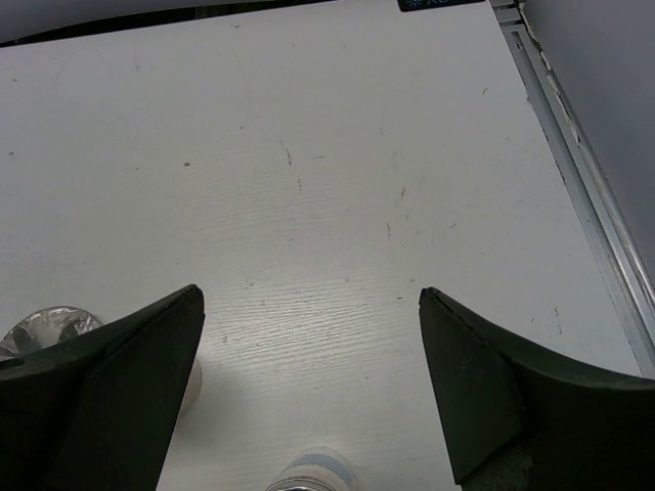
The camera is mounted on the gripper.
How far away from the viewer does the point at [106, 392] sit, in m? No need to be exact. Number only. 0.08
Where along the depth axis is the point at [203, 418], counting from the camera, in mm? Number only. 343
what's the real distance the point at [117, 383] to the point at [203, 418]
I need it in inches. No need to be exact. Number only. 11
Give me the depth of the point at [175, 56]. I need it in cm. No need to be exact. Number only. 49
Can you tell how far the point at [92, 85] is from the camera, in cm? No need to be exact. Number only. 48
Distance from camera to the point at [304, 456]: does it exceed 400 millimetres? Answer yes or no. No.
